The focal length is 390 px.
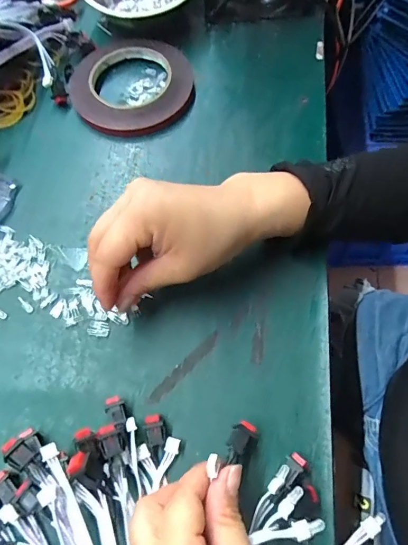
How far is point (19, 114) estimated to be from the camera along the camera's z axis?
386mm

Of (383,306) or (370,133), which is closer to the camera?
(383,306)

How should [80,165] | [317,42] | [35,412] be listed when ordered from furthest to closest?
[317,42], [80,165], [35,412]

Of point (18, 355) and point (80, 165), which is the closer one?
point (18, 355)

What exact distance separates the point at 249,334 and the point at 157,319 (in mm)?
72

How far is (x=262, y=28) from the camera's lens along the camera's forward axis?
43.6cm

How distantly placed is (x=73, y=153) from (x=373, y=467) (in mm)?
404

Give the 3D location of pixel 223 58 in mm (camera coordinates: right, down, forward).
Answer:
(21, -230, 419)

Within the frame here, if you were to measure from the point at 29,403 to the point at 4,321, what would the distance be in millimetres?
68

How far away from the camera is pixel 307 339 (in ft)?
0.96

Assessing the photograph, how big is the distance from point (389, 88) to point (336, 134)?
116 mm

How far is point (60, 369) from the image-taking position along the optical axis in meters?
0.29

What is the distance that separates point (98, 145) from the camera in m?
0.38

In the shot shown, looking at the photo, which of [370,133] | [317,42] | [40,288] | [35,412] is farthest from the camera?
[370,133]

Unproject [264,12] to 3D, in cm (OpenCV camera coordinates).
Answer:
(6.8, -29.0, 43.5)

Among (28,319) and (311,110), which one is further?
(311,110)

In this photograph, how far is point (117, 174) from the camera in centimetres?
35.9

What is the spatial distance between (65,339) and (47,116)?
237 mm

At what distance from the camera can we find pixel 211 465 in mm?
218

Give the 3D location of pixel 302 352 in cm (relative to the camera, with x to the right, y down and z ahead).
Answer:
(7.3, 5.9, 28.9)

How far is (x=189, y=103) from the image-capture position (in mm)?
394

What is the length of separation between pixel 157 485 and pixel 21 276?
190 millimetres

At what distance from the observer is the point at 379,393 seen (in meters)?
0.38
